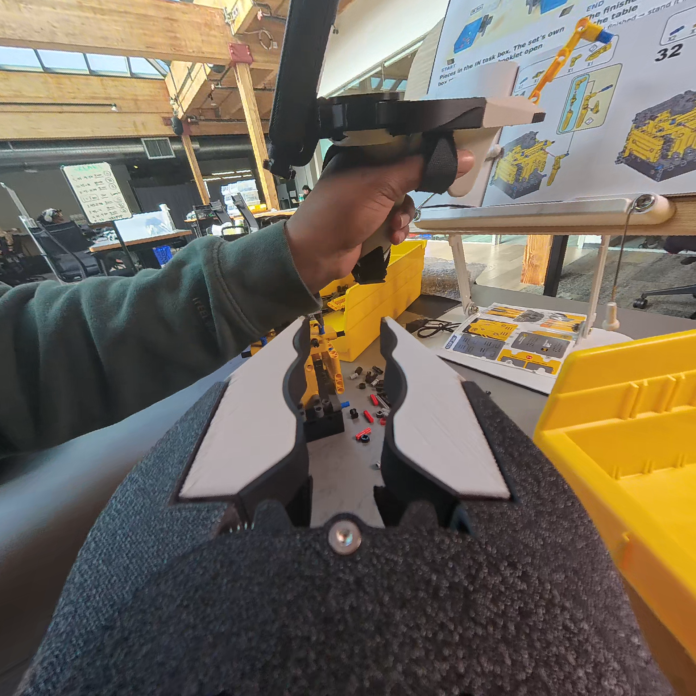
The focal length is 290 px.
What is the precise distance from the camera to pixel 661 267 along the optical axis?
7.752 feet

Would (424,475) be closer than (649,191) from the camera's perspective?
Yes

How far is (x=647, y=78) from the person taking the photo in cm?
20.8

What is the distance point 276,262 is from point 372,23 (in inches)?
226.43

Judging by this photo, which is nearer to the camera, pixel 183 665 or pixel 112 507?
pixel 183 665

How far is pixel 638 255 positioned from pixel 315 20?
3.791 m

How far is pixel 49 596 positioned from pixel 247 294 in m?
0.232

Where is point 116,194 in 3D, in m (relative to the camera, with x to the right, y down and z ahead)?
(-1.471, -0.976, 1.856)

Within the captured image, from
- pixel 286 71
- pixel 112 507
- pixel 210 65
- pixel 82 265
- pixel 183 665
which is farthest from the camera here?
pixel 210 65

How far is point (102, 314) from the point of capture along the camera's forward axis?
21.4cm

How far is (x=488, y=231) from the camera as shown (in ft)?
0.978

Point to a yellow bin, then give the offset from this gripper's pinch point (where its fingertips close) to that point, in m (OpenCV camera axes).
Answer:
(380, 297), offset (0.046, -0.057, 0.262)

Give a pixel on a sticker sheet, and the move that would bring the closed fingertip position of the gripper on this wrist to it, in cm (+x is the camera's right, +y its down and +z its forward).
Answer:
(516, 342), offset (20.2, 0.8, 19.9)

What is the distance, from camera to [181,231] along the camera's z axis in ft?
8.425

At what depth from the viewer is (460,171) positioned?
0.670ft

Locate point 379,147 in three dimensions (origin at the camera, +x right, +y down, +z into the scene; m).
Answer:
(0.022, -0.136, 0.198)

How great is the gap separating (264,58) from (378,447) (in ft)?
21.904

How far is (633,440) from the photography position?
18.7cm

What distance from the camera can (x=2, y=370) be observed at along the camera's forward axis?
208 mm
